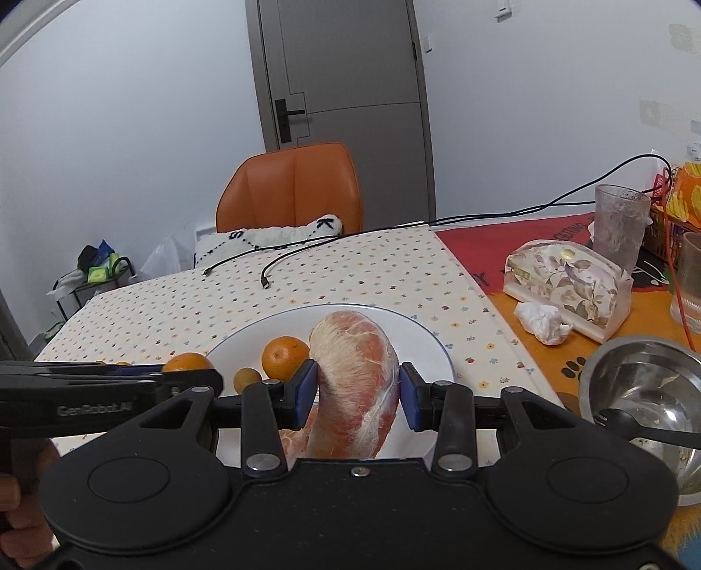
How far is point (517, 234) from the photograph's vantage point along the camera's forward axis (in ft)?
1.678

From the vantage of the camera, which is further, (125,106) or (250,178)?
(125,106)

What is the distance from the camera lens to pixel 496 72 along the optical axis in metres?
0.885

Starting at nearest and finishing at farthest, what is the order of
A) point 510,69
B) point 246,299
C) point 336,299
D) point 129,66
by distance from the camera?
1. point 336,299
2. point 246,299
3. point 510,69
4. point 129,66

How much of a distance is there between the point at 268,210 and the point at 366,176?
0.890 meters

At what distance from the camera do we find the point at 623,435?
158 millimetres

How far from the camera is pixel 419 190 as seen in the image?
1781mm

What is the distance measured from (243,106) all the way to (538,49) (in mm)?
1390

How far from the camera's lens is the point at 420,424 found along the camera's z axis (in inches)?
3.81

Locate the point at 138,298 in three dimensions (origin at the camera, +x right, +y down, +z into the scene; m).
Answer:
(-0.398, 0.014, 0.490)

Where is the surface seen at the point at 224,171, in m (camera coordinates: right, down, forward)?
(-0.730, -0.637, 1.569)

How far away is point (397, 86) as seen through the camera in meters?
1.496

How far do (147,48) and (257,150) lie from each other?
969 millimetres

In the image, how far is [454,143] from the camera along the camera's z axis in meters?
1.377

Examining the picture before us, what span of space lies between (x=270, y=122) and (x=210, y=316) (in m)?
1.431

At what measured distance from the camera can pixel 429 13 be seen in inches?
45.66

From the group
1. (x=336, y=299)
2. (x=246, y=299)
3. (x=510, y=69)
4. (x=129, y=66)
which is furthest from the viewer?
(x=129, y=66)

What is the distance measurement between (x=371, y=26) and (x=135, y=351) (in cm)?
179.8

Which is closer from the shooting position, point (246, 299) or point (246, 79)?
point (246, 299)

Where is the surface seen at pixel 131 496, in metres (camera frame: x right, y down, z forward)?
(-0.040, 0.036, 0.038)

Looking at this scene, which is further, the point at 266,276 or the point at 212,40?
the point at 212,40

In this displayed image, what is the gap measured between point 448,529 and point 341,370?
0.307 ft

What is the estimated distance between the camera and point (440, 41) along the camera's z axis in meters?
1.175
